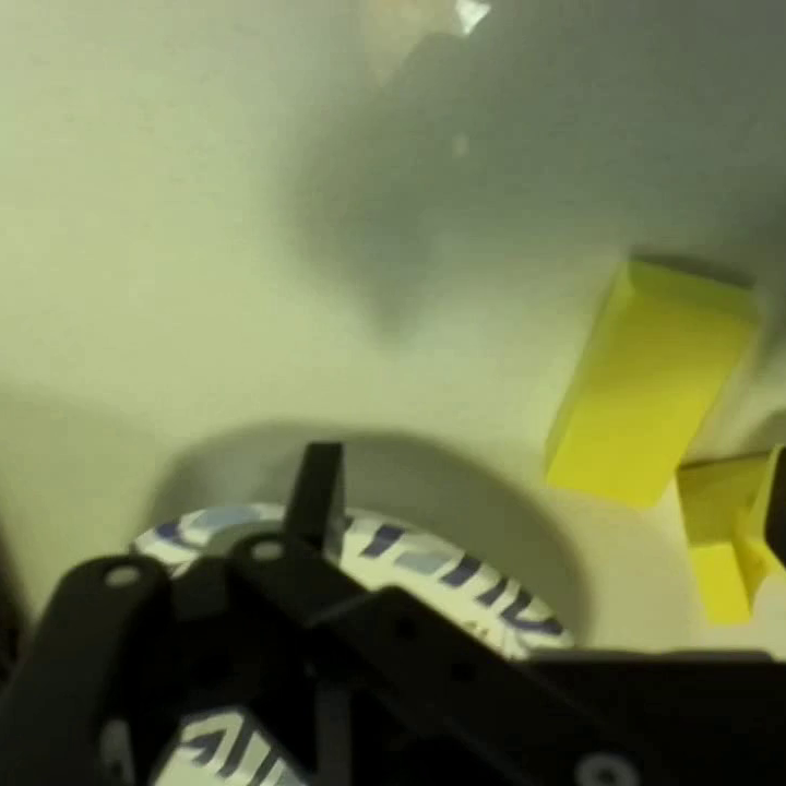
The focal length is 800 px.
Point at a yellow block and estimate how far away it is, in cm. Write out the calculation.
Position in the image: (678, 320)
Edges: (582, 359), (708, 412)
Size in the image = √((708 − 582)² + (412 − 359)²) = 137 px
True size ≈ 3.1 cm
Distance from the camera = focal length × true size / size in the image = 800 × 3.1 / 137 = 18.1 cm
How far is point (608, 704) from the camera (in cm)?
8.8
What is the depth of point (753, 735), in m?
0.084
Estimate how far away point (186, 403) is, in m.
0.229
